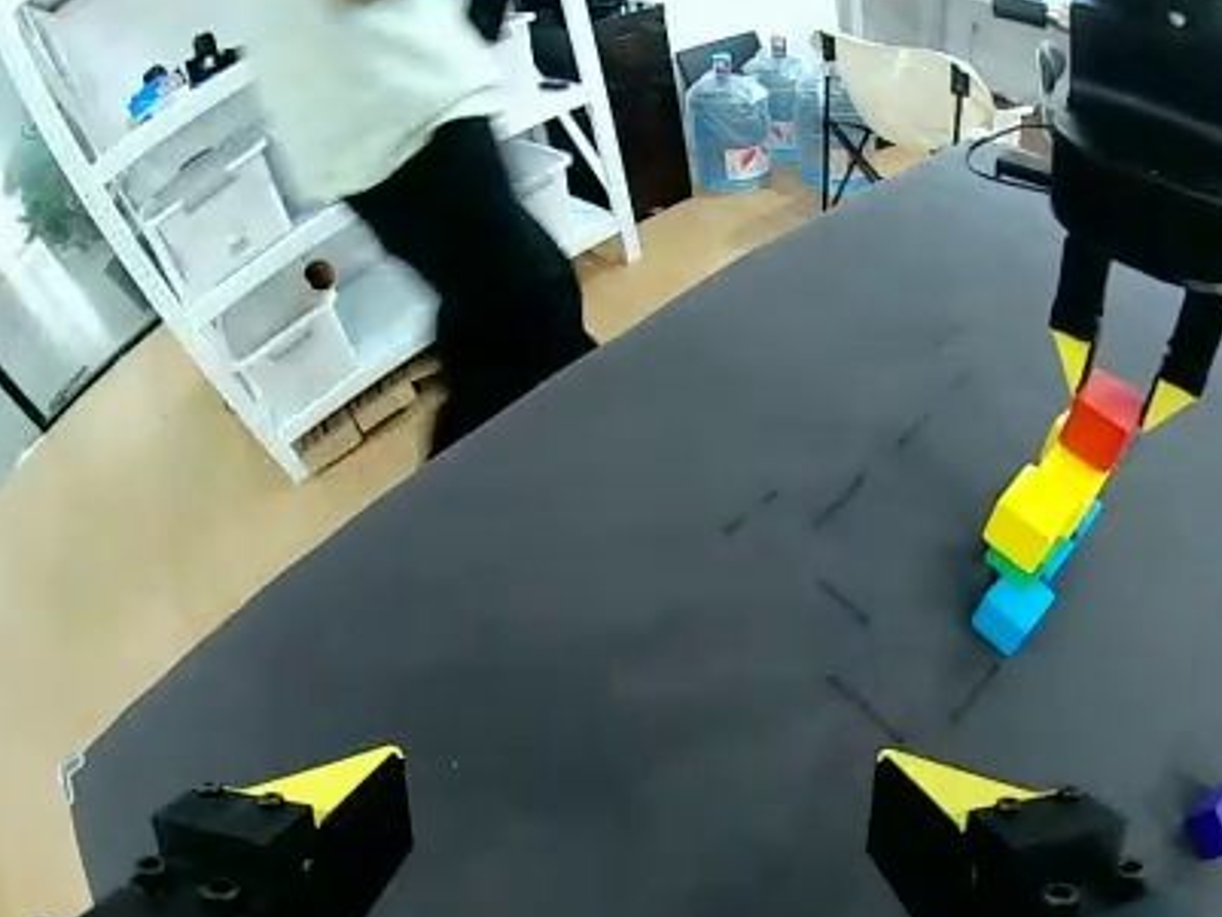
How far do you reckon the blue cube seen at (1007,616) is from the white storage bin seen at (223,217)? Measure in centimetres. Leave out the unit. 140.2
